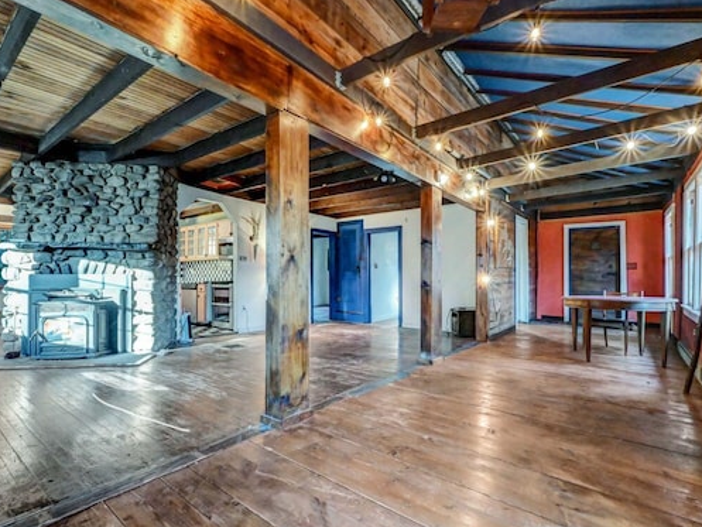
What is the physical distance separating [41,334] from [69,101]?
115 inches

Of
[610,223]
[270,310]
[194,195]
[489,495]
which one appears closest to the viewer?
[489,495]

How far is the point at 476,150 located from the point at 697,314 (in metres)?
3.25

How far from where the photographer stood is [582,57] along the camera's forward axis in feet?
11.8

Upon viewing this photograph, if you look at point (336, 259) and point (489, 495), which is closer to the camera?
point (489, 495)

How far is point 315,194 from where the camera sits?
23.3 feet

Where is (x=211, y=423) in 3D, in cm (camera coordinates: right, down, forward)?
(-100, 113, 252)

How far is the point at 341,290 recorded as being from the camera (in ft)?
28.6

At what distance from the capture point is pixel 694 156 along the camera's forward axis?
4.71 meters

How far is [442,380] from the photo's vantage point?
367 centimetres

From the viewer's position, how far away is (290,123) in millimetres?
2528

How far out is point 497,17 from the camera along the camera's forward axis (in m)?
2.14

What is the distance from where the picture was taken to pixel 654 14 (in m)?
2.96

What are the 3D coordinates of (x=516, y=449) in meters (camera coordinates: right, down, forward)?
(0.97, 1.11, 2.20)

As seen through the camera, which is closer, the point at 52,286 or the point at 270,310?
the point at 270,310

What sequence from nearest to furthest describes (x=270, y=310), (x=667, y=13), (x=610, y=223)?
(x=270, y=310)
(x=667, y=13)
(x=610, y=223)

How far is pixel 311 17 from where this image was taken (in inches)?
108

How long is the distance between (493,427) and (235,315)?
518 cm

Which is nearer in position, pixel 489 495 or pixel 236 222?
pixel 489 495

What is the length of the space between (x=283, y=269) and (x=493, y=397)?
6.97 ft

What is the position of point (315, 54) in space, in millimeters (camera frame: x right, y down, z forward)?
(-261, -1490, 2677)

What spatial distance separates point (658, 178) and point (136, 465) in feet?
24.0

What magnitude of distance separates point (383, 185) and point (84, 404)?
511cm
